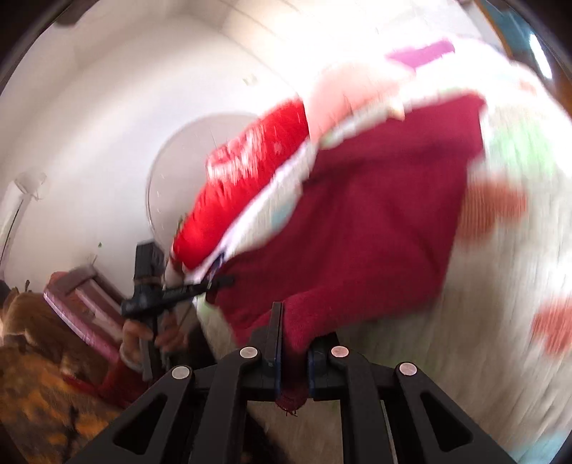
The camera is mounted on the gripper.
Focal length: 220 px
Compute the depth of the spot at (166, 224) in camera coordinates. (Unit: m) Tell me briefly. I'd say 1.50 m.
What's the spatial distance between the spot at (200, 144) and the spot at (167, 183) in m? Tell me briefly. About 0.44 m, straight-line.
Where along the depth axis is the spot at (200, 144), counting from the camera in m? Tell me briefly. Roughly 1.57 m.
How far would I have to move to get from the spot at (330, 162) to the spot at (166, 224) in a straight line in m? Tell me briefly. roughly 1.49 m
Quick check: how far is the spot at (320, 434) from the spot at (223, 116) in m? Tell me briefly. Roughly 2.12 m.
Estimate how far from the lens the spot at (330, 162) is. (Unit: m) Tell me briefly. It's 0.40 m away.
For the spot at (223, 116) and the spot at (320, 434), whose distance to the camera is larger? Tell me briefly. The spot at (223, 116).
